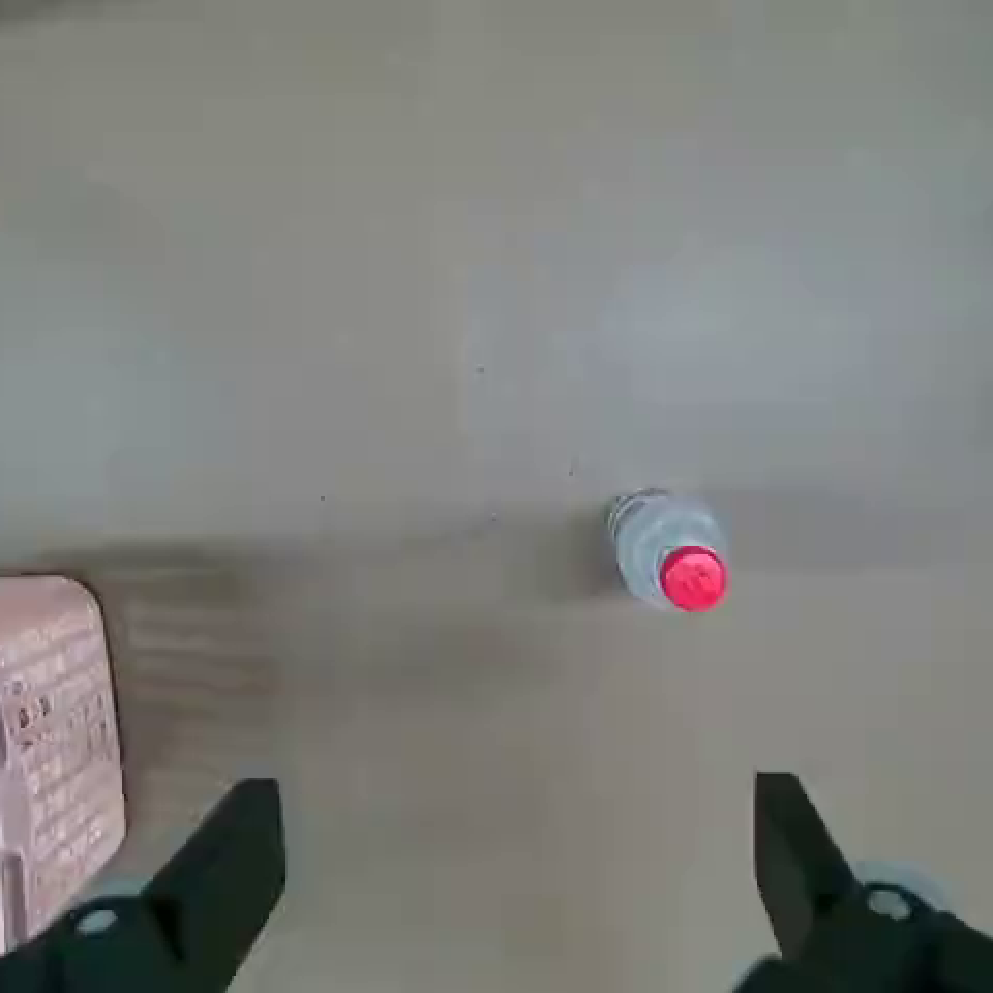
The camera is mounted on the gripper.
[request] What about the red cap @ x=694, y=574, within 30 centimeters of the jaw tips? Return a boolean.
[reply] True
